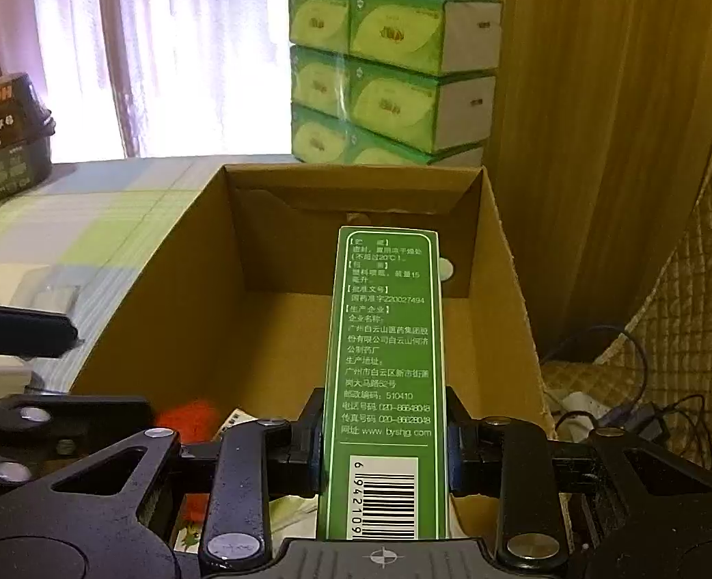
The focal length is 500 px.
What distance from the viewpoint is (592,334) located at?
90.2 cm

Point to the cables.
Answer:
(624,405)

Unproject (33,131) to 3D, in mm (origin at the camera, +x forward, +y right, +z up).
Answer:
(631, -487, 231)

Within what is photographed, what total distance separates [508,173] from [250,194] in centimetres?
46.1

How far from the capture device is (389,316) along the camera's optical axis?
0.123 metres

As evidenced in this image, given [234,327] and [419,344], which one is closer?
[419,344]

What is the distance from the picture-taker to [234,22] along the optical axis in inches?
54.23

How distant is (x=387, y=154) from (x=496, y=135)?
23.4 centimetres

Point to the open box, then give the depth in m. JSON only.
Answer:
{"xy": [511, 282], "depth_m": 0.272}

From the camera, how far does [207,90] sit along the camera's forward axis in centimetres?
151.9

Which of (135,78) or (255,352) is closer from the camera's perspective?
(255,352)

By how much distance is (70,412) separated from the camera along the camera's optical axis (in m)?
0.128

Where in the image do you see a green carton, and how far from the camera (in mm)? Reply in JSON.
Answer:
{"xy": [385, 351], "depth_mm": 118}

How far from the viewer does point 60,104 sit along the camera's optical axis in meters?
1.470

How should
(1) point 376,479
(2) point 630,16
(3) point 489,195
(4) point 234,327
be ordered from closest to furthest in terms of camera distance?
1. (1) point 376,479
2. (3) point 489,195
3. (4) point 234,327
4. (2) point 630,16

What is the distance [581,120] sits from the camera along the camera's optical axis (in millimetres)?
668

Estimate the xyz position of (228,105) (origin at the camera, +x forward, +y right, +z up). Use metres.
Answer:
(1.552, -0.419, 0.592)

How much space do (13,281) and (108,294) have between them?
0.486ft

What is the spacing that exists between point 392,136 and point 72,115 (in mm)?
1468

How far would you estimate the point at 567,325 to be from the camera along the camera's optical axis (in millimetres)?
911
